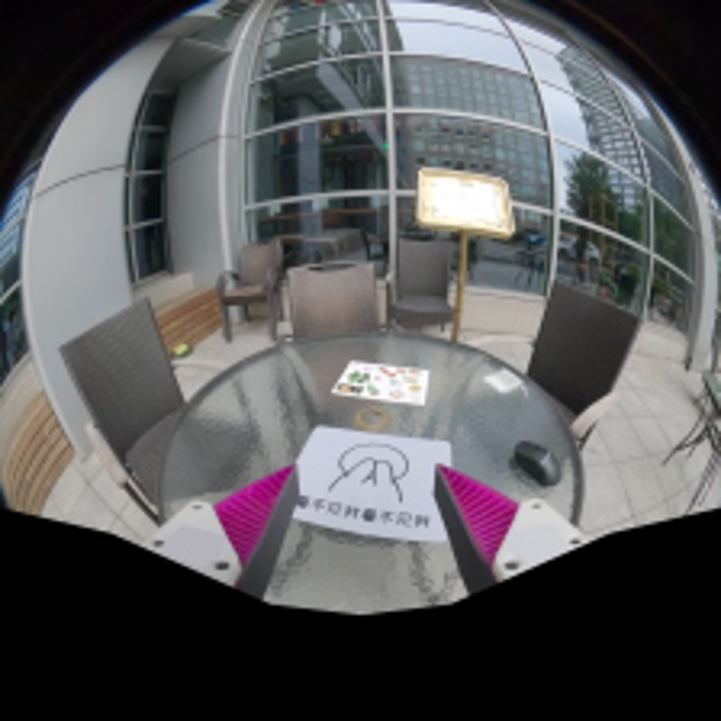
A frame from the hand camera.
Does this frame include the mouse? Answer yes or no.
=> Yes
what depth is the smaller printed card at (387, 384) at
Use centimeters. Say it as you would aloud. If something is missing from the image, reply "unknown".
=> Sixty-eight centimetres
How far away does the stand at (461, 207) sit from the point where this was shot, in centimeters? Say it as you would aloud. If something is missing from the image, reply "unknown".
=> One hundred three centimetres
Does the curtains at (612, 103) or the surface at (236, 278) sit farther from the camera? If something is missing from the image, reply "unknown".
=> unknown
